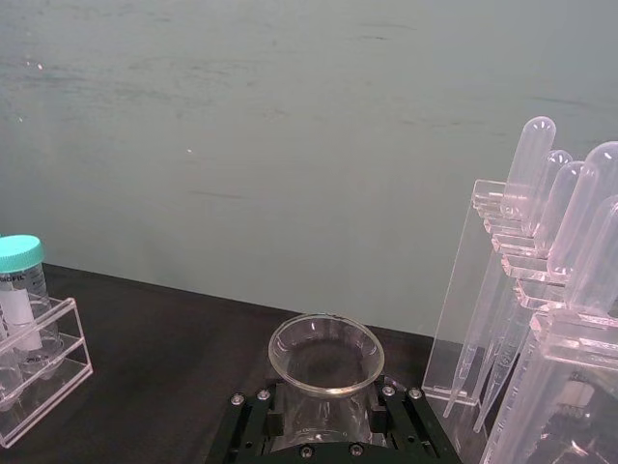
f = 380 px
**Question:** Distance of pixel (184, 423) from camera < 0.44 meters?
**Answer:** Yes.

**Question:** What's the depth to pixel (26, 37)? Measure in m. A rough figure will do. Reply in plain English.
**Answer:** About 0.73 meters.

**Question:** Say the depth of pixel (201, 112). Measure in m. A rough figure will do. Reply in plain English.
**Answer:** The depth is 0.72 meters.

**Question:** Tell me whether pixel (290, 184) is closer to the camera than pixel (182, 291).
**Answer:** No.

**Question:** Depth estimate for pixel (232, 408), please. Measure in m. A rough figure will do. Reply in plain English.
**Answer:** 0.13 meters or so.

